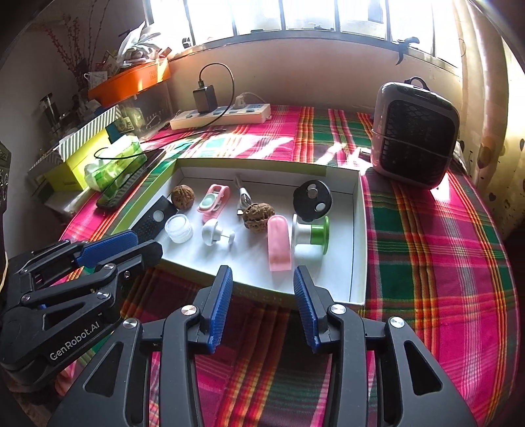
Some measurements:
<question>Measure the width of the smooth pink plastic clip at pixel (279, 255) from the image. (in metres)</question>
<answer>I'd estimate 0.018 metres.</answer>
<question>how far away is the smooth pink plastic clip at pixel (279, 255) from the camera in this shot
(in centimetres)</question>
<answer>15.7 centimetres or so.</answer>
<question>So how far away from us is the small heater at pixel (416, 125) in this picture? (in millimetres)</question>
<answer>Its depth is about 162 millimetres.</answer>
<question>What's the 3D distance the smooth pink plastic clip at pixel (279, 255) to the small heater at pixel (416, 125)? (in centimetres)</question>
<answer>They're about 21.5 centimetres apart.</answer>
